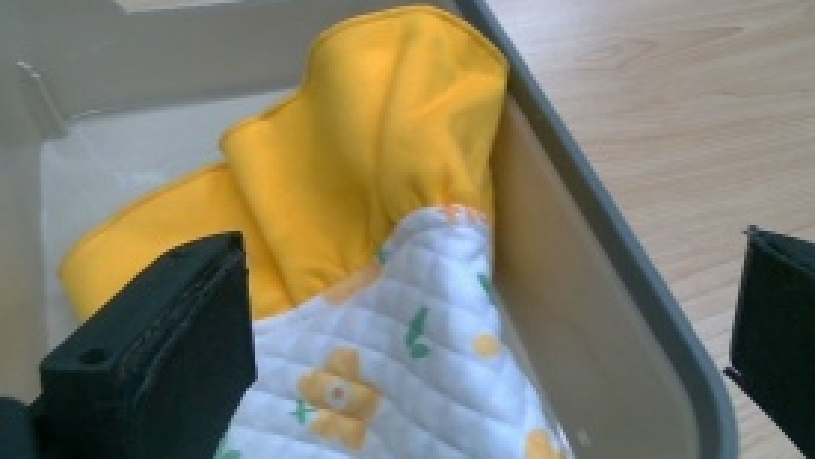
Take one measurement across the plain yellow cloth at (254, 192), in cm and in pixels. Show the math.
Physical size ≈ 17.3 cm
Endpoints: (62, 281), (504, 79)
Apparent size = √((504 - 62)² + (281 - 79)²) = 486 px
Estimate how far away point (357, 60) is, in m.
0.210
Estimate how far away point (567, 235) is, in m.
0.213
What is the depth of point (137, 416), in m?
0.065
